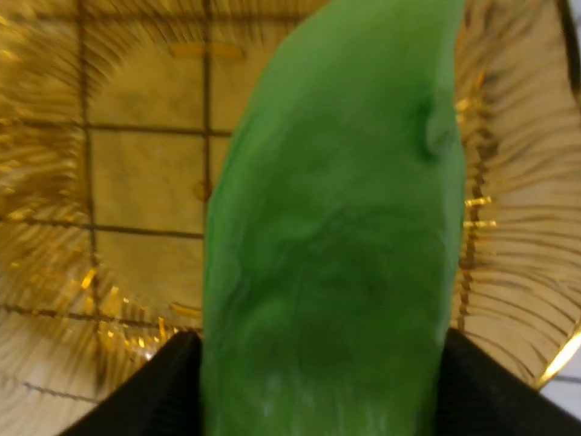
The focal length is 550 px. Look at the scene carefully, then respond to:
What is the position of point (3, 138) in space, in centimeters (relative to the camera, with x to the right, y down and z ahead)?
(-11.0, -3.0, 21.3)

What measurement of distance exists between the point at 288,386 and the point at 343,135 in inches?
1.64

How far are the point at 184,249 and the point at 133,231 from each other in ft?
0.070

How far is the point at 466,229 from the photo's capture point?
17.8cm

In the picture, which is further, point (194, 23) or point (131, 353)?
point (131, 353)

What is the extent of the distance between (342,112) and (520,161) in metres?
0.101

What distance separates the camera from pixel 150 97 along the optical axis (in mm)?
198

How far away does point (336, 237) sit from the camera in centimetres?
8.7

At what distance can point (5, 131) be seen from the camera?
8.36 inches

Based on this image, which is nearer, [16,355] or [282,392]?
[282,392]

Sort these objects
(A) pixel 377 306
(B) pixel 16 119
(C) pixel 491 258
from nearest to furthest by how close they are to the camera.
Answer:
(A) pixel 377 306 < (C) pixel 491 258 < (B) pixel 16 119

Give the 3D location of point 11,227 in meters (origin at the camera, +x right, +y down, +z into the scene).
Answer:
(-0.112, 0.004, 0.222)

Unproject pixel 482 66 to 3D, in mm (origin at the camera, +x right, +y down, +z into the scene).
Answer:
(57, -45, 165)

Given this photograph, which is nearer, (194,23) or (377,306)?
(377,306)

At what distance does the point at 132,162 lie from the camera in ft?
0.673

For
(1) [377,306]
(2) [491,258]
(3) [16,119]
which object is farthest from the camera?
(3) [16,119]

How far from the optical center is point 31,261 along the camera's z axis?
224 millimetres

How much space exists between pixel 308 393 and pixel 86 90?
0.156 m

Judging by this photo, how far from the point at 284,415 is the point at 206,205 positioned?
0.122 meters

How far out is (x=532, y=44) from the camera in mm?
163

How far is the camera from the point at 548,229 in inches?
6.80

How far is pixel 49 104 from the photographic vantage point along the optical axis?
20.6cm
